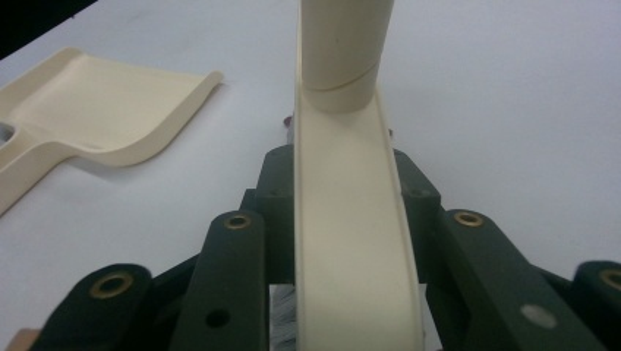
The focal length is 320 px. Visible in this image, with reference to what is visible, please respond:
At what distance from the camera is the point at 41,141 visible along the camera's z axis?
209 millimetres

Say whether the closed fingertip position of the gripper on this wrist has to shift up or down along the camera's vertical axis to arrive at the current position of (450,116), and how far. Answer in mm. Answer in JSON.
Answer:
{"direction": "up", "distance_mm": 43}

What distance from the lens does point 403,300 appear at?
0.212ft

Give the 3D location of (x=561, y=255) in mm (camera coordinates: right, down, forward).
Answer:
(109, 35, 137)

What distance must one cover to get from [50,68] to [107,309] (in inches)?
12.84

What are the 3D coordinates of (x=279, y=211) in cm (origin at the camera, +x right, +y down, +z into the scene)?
(-0.8, 0.9, 8.0)

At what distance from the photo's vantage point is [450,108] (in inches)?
7.90

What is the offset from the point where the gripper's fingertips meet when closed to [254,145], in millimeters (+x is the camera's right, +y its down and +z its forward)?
(-45, -26, 93)

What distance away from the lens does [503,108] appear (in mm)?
194

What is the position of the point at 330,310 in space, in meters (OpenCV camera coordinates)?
(0.004, 0.027, 0.064)

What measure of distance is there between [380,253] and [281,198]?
0.089ft

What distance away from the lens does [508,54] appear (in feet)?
0.742

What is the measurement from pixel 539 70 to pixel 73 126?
33.9cm

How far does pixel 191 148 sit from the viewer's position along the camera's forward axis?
0.698 feet

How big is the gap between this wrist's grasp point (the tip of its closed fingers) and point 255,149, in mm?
103

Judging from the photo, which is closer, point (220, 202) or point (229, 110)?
point (220, 202)

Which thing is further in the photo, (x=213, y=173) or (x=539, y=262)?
(x=213, y=173)

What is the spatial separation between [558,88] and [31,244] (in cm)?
33.1

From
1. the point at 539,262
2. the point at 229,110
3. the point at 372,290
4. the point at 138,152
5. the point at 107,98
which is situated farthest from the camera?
the point at 107,98

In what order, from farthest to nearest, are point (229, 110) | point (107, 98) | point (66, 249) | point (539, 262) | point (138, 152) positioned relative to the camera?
point (107, 98) → point (229, 110) → point (138, 152) → point (66, 249) → point (539, 262)

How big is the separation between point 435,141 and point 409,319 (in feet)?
0.469

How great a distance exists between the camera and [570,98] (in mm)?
192

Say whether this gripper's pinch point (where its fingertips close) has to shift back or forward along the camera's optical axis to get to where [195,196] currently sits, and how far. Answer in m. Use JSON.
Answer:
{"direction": "forward", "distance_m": 0.074}

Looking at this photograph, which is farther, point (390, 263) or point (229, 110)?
point (229, 110)

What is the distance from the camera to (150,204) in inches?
7.43

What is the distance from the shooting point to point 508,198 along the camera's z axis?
0.516 ft

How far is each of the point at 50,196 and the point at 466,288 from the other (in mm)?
245
